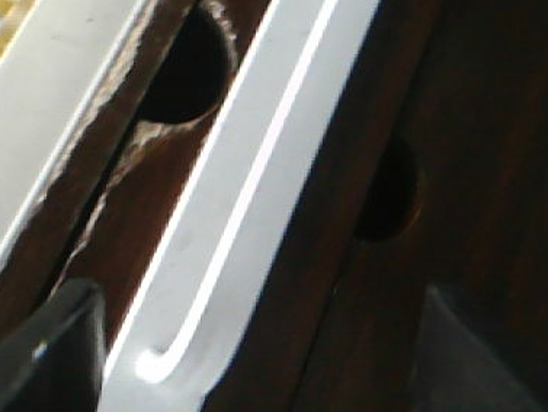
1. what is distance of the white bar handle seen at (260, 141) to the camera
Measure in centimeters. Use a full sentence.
From the lens, the white bar handle seen at (260, 141) is about 19.8 cm away.
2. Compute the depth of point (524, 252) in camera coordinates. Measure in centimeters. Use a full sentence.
From the viewpoint of this photo, point (524, 252) is 25.7 cm away.
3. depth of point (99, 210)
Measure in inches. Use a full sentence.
In this image, the depth of point (99, 210) is roughly 8.1 in.
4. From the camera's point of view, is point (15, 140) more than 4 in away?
yep
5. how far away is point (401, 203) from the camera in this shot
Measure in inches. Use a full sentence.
Measured from the camera, point (401, 203) is 9.5 in away.
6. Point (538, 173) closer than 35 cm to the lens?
yep
